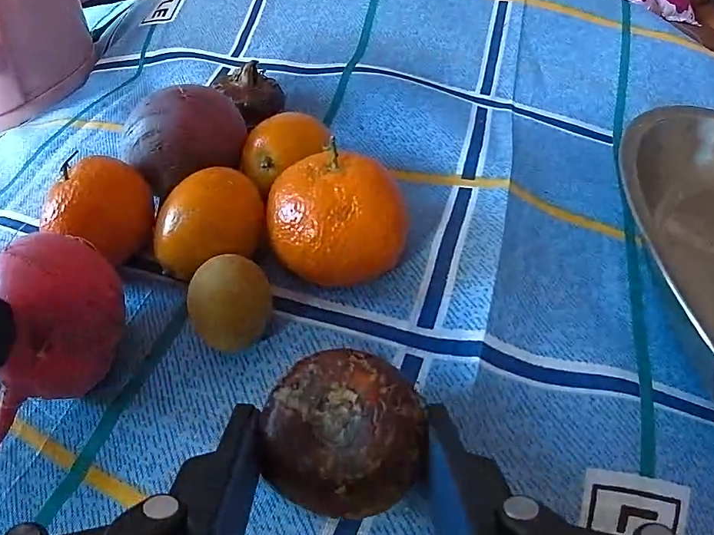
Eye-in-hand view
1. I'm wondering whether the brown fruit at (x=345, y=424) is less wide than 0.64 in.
no
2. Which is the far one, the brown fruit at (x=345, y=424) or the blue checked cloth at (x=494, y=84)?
blue checked cloth
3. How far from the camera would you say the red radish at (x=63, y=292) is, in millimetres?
112
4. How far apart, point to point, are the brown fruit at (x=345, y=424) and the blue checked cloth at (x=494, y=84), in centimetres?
21.9
